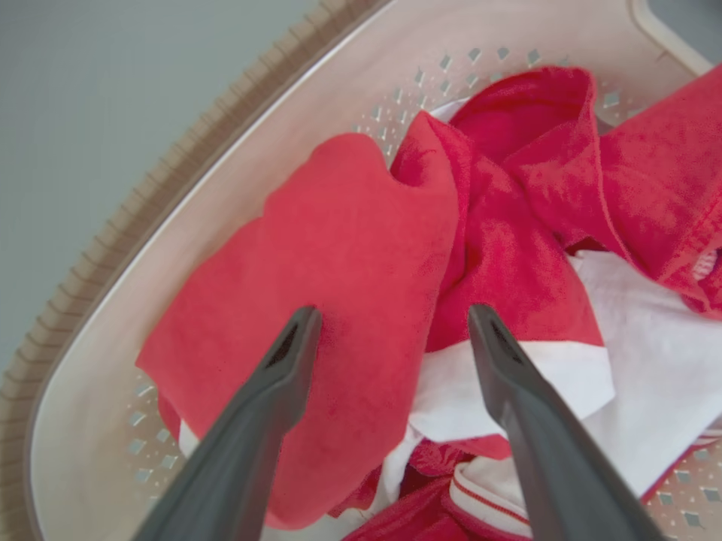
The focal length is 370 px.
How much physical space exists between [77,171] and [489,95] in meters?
0.329

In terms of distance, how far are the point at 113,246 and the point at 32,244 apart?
0.832 ft

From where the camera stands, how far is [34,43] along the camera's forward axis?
1.109 ft

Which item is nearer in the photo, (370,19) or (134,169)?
(370,19)

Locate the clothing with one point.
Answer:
[356, 248]

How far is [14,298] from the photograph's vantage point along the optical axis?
30.8cm

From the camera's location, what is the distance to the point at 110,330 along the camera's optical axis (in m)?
0.153

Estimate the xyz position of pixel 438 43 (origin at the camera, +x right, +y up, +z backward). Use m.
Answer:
(0.034, 0.099, -0.160)

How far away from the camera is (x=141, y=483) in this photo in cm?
17.0

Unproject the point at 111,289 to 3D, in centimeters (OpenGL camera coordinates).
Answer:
(-9.4, -0.7, -14.3)

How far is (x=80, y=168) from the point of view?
0.315 m

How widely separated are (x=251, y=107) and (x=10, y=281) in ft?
1.019

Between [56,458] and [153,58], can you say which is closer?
[56,458]

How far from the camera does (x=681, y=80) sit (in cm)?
12.3

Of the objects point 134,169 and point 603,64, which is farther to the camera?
point 134,169

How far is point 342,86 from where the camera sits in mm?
160

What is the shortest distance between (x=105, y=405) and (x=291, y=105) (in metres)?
0.152

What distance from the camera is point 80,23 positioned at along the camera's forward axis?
1.094 feet
